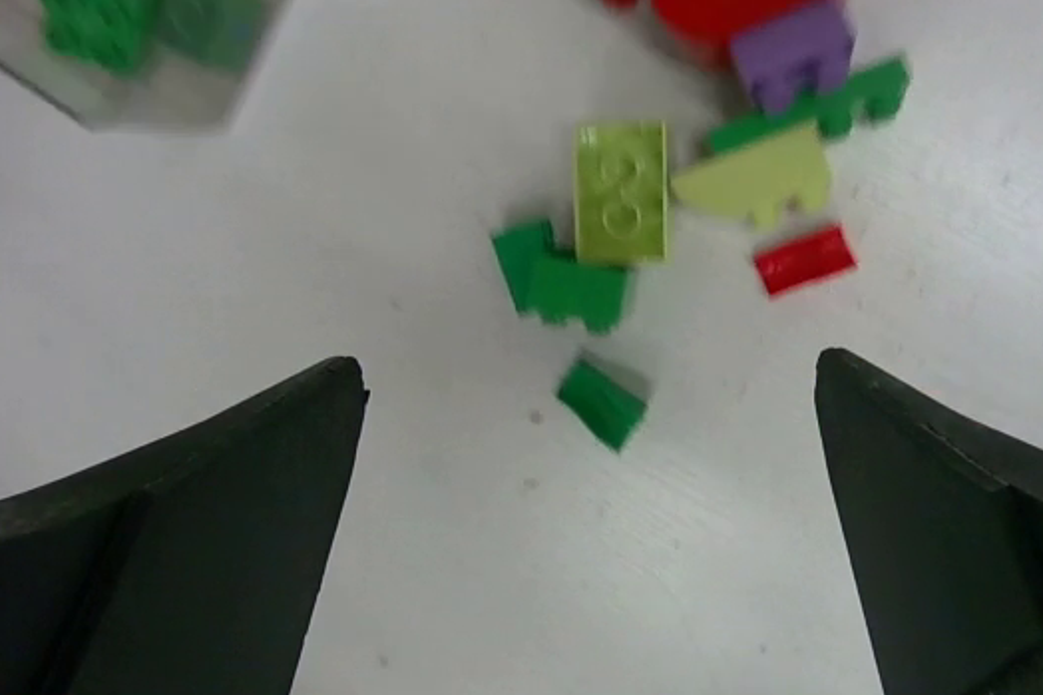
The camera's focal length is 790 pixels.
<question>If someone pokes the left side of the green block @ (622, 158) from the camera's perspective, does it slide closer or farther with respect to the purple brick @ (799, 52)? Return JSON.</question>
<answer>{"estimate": "closer"}</answer>
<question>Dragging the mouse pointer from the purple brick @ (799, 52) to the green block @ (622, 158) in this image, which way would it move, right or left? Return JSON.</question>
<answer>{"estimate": "left"}</answer>
